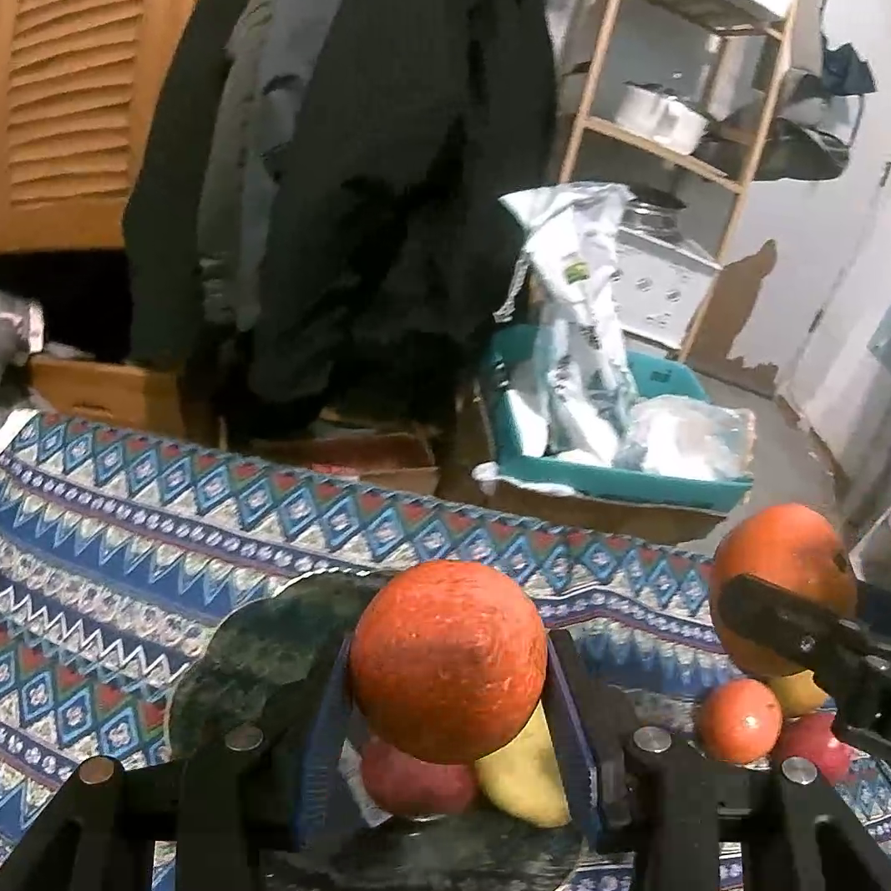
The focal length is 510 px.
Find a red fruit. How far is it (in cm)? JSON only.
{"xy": [449, 640], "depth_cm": 9.7}
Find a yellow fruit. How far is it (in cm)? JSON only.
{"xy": [519, 776], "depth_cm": 22.8}
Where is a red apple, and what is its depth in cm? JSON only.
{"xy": [412, 787], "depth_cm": 23.1}
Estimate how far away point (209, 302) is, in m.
0.518
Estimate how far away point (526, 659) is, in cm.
10.0
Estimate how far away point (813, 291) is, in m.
1.378
